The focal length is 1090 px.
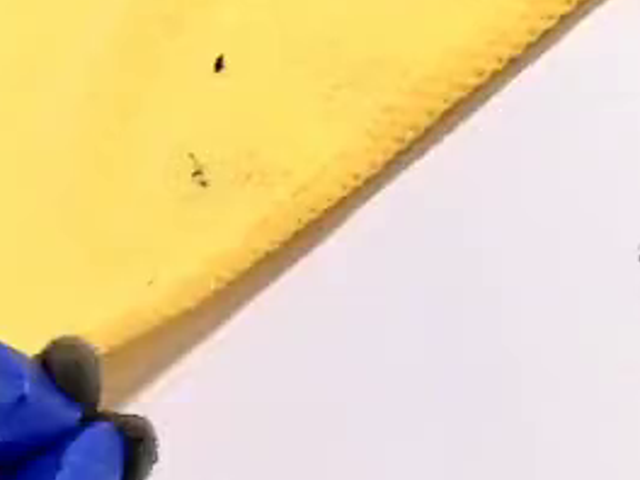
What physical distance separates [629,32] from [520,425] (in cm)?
5.0

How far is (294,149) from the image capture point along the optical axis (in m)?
0.163

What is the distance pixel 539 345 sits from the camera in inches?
5.19

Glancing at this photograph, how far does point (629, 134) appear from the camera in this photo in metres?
0.135

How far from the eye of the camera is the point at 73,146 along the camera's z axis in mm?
200

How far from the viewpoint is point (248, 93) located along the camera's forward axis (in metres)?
0.175

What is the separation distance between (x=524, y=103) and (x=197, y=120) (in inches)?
2.27

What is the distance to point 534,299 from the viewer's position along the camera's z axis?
13.4cm

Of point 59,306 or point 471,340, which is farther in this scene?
point 59,306

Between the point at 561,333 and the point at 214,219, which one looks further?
the point at 214,219

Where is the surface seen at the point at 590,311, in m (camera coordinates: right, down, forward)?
(0.031, 0.008, 0.130)

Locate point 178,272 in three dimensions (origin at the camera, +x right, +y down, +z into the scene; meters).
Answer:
(-0.022, 0.005, 0.168)

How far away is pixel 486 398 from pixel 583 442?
0.52 inches

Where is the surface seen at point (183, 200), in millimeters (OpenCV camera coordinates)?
(-22, -6, 175)

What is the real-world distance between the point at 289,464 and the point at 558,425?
38mm

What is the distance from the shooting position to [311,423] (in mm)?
147

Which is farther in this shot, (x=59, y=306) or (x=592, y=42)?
(x=59, y=306)

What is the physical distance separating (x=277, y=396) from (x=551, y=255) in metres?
0.042

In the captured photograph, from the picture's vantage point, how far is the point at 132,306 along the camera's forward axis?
171mm

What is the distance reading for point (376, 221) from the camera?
6.03 inches

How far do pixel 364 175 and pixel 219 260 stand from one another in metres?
0.026
